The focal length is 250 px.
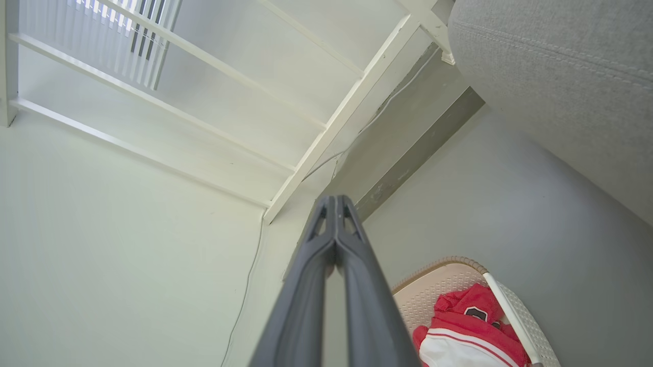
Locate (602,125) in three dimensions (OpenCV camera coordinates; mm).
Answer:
(201, -42, 173)

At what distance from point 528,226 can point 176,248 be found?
0.985 metres

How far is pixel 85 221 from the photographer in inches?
29.08

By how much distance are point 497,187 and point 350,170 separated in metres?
0.497

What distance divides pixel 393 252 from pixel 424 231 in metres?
0.108

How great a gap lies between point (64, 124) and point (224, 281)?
2.338 feet

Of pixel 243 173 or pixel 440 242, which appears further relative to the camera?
pixel 243 173

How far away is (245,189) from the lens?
96.3 centimetres

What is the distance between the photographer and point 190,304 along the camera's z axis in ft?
2.850

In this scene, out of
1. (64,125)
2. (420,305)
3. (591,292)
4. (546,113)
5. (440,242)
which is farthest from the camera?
(64,125)

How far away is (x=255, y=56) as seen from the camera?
0.804 meters

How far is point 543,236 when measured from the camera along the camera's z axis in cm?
40.5

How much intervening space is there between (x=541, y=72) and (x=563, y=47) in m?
0.028

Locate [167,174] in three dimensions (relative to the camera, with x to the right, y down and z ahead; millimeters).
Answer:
(-551, -30, 852)

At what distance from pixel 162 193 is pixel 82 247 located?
0.270 meters

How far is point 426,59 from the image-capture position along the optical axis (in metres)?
0.798

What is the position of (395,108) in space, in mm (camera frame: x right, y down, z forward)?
(229, -249, 836)

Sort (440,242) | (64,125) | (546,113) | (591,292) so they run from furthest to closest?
(64,125) → (440,242) → (591,292) → (546,113)

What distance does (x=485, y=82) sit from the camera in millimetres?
318

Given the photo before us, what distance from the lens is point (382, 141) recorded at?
82.0 cm

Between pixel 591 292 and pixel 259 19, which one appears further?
pixel 259 19

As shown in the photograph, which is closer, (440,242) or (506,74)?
(506,74)

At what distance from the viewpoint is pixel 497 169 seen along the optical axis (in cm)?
52.2
